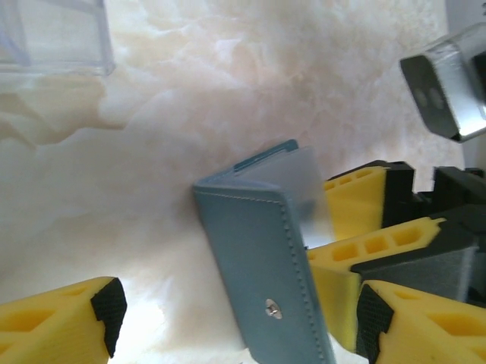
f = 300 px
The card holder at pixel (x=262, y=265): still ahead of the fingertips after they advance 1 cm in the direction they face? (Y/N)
Y.
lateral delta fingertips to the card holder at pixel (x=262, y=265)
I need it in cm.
Right by 0.9 cm.
